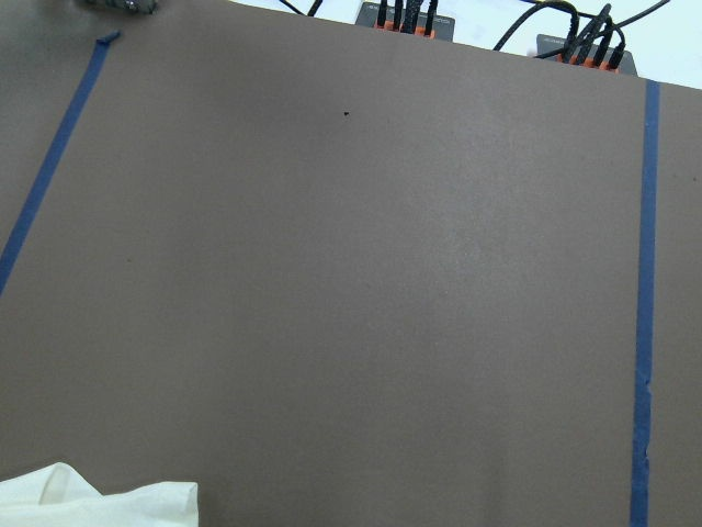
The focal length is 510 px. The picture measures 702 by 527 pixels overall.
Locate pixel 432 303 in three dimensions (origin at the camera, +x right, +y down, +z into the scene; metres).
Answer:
(0.050, 0.026, 0.318)

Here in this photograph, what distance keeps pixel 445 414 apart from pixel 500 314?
7.1 centimetres

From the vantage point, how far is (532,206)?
0.342m

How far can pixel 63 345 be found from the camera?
301mm

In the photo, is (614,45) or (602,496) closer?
(602,496)

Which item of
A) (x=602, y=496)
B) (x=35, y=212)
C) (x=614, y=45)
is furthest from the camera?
(x=614, y=45)

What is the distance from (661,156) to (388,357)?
0.798 feet

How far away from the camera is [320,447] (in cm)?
28.8

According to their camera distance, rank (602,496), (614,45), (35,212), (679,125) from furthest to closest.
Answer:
(614,45)
(679,125)
(35,212)
(602,496)

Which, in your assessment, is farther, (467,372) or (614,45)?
(614,45)

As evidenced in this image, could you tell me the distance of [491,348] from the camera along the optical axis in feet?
1.018

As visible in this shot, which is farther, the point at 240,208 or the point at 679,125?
the point at 679,125

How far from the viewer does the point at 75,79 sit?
0.362 meters

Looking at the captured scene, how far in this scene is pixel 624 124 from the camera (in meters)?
0.366

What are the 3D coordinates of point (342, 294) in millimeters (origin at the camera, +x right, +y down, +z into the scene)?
(-6, 21, 318)

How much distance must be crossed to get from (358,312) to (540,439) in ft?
0.424

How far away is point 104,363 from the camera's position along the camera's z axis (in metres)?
0.299

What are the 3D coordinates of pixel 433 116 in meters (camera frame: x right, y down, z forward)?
(0.058, -0.104, 0.363)

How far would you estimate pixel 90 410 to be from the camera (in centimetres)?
29.0

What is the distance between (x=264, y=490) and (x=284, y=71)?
0.918 feet

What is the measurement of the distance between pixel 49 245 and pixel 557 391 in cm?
32.7

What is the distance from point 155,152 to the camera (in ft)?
1.134

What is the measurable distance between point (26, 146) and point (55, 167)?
2.7cm
